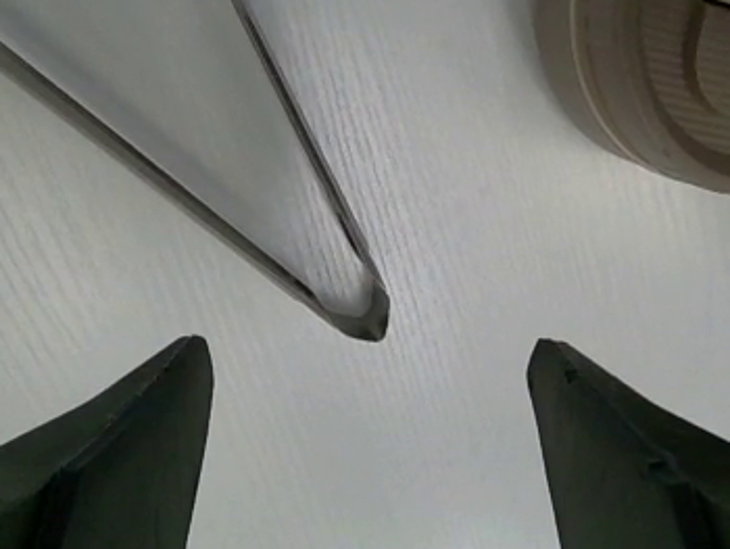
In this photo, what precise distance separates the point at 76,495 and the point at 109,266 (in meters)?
0.207

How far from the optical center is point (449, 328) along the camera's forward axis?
1.035 ft

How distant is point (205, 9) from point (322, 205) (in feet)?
0.252

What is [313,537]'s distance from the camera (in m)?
0.331

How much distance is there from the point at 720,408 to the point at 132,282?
0.253m

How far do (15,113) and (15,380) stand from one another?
3.66 inches

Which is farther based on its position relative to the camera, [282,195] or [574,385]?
[282,195]

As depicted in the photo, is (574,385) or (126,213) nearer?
(574,385)

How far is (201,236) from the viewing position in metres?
0.286

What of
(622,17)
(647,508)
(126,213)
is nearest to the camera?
(647,508)

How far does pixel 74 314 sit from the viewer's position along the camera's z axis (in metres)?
0.285

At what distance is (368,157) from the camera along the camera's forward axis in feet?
0.948

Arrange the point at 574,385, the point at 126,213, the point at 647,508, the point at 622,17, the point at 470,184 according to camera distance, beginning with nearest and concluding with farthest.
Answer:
the point at 647,508
the point at 574,385
the point at 622,17
the point at 126,213
the point at 470,184

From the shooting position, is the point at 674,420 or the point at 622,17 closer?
the point at 674,420

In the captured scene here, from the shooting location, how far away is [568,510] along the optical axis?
0.416 ft

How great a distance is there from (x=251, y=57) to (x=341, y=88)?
0.032 meters

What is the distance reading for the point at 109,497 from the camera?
95 mm

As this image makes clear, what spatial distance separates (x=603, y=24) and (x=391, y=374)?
0.150 metres

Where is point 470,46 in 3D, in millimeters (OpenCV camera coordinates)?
(37, -80, 284)

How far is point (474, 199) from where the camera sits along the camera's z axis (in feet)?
0.990

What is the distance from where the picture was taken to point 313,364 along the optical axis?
30.8cm

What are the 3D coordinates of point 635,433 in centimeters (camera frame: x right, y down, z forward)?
(3.3, 1.9, 9.8)

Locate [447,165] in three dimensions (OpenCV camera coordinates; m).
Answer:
(0.030, -0.040, 0.296)
